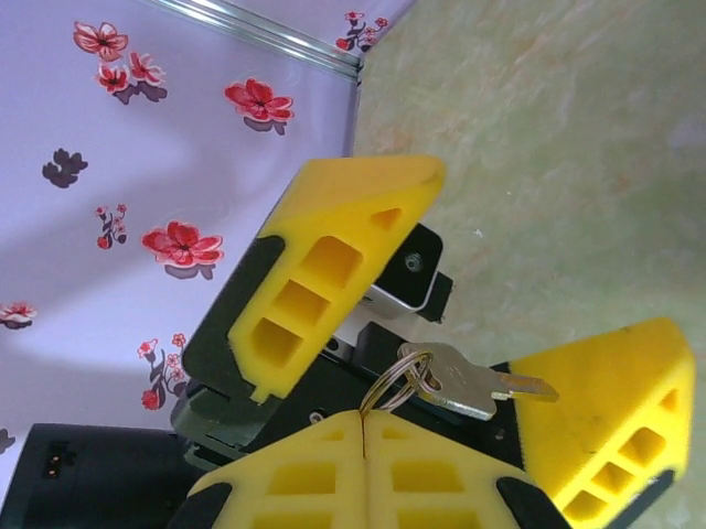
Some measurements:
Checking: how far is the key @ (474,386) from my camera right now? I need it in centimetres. 14.8 cm.
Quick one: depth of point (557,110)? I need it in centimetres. 33.9 cm.
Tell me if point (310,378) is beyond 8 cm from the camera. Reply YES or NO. YES.
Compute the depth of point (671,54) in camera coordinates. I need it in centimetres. 26.7 cm.
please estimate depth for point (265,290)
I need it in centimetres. 8.8 cm.
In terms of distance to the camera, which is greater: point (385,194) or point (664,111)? Point (664,111).
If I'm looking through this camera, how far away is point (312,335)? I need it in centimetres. 9.1 cm.
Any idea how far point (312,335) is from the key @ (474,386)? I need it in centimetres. 8.1 cm.
